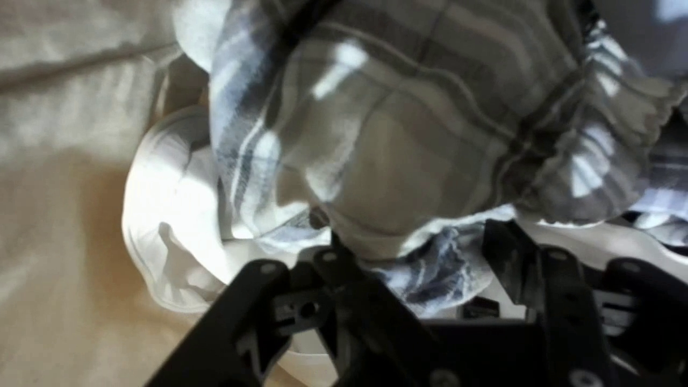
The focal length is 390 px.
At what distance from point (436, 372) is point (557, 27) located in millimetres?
109

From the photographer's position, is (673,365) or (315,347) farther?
(315,347)

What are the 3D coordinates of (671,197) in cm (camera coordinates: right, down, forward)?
(11.2, 0.1, 13.6)

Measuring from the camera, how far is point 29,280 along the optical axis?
0.15 meters

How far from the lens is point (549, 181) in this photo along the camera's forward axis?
0.12 meters

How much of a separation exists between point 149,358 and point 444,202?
188mm

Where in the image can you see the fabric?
(182, 196)

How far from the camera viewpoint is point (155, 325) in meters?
0.22

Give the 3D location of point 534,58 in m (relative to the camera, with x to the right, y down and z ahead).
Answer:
(0.058, -0.041, 0.121)

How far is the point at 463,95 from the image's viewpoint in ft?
0.41

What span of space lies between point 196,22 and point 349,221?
90mm

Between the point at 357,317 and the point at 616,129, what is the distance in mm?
100

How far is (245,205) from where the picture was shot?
154 millimetres

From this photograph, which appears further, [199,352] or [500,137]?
[500,137]

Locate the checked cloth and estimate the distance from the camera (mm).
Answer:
(403, 145), 127 mm

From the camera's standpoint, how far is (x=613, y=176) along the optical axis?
0.12 metres

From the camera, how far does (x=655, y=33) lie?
11.4 cm

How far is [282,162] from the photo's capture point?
144 mm

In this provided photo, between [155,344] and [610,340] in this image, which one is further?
[155,344]
